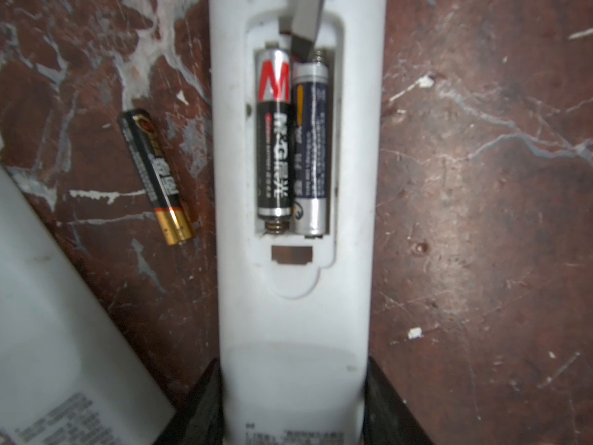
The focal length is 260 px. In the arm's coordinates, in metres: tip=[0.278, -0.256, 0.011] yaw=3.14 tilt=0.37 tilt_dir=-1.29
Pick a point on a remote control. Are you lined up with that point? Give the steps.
Remote control: pixel (294, 314)
Going straight down, the gripper lands at: (292, 374)
Error right in the picture ≈ 0.002 m
Error up in the picture ≈ 0.028 m
Picture right, in the arm's axes = (cos(yaw), sin(yaw)) = (cos(3.14), sin(3.14)) = (-1.000, 0.002)
Picture up, in the arm's axes = (-sin(yaw), cos(yaw)) = (-0.002, -1.000)
Move = error right × picture right + error up × picture up = 0.002 × (-1.000, 0.002) + 0.028 × (-0.002, -1.000) = (-0.002, -0.028) m
Target = tip + move = (0.278, -0.256) + (-0.002, -0.028) = (0.276, -0.284) m
Length of the move = √((-0.002)² + (-0.028)²) = 0.028 m
Lined up (within 0.02 m)? 0.028 ≥ 0.02, so no
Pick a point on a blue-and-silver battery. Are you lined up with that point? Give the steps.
Blue-and-silver battery: pixel (311, 150)
Going straight down, the gripper lands at: (292, 374)
Error right in the picture ≈ 0.007 m
Error up in the picture ≈ 0.072 m
Picture right, in the arm's axes = (cos(yaw), sin(yaw)) = (cos(3.14), sin(3.14)) = (-1.000, 0.002)
Picture up, in the arm's axes = (-sin(yaw), cos(yaw)) = (-0.002, -1.000)
Move = error right × picture right + error up × picture up = 0.007 × (-1.000, 0.002) + 0.072 × (-0.002, -1.000) = (-0.007, -0.072) m
Target = tip + move = (0.278, -0.256) + (-0.007, -0.072) = (0.271, -0.328) m
Length of the move = √((-0.007)² + (-0.072)²) = 0.072 m
Lined up (within 0.02 m)? 0.072 ≥ 0.02, so no
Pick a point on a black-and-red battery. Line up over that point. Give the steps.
Black-and-red battery: pixel (273, 133)
Going straight down, the gripper lands at: (292, 374)
Error right in the picture ≈ -0.003 m
Error up in the picture ≈ 0.076 m
Picture right, in the arm's axes = (cos(yaw), sin(yaw)) = (cos(3.14), sin(3.14)) = (-1.000, 0.002)
Picture up, in the arm's axes = (-sin(yaw), cos(yaw)) = (-0.002, -1.000)
Move = error right × picture right + error up × picture up = -0.003 × (-1.000, 0.002) + 0.076 × (-0.002, -1.000) = (0.003, -0.076) m
Target = tip + move = (0.278, -0.256) + (0.003, -0.076) = (0.281, -0.332) m
Length of the move = √(0.003² + (-0.076)²) = 0.076 m
Lined up before moving (within 0.02 m)? 0.076 ≥ 0.02, so no
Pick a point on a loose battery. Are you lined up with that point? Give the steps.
Loose battery: pixel (157, 177)
Going straight down, the gripper lands at: (292, 374)
Error right in the picture ≈ -0.044 m
Error up in the picture ≈ 0.066 m
Picture right, in the arm's axes = (cos(yaw), sin(yaw)) = (cos(3.14), sin(3.14)) = (-1.000, 0.002)
Picture up, in the arm's axes = (-sin(yaw), cos(yaw)) = (-0.002, -1.000)
Move = error right × picture right + error up × picture up = -0.044 × (-1.000, 0.002) + 0.066 × (-0.002, -1.000) = (0.044, -0.066) m
Target = tip + move = (0.278, -0.256) + (0.044, -0.066) = (0.322, -0.322) m
Length of the move = √(0.044² + (-0.066)²) = 0.079 m
Lined up (within 0.02 m)? 0.079 ≥ 0.02, so no
